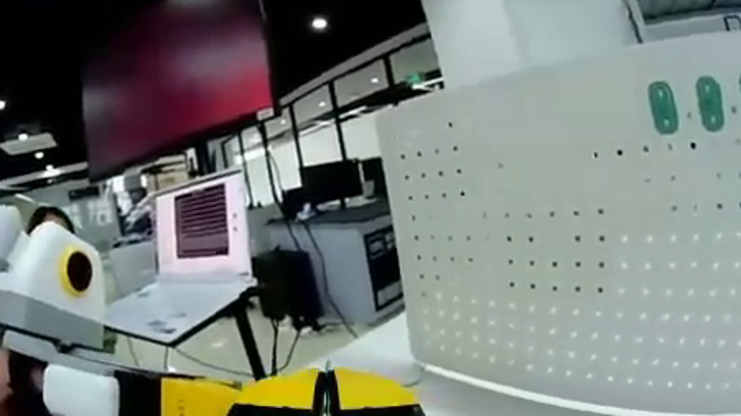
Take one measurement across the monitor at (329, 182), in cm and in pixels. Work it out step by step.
Actual size: about 50.6 cm
Opposite edges: (304, 187), (359, 177)
Apparent size = sqrt((359 - 304)^2 + (187 - 177)^2) = 56 px
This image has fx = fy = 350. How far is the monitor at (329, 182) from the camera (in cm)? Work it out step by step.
Distance = focal length * actual size / apparent size = 350 * 50.6 / 56 = 316.2 cm
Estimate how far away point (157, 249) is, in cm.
84.3
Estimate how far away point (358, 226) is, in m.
2.230
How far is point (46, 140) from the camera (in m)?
3.754
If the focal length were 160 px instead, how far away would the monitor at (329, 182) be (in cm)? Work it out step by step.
Distance = focal length * actual size / apparent size = 160 * 50.6 / 56 = 144.6 cm
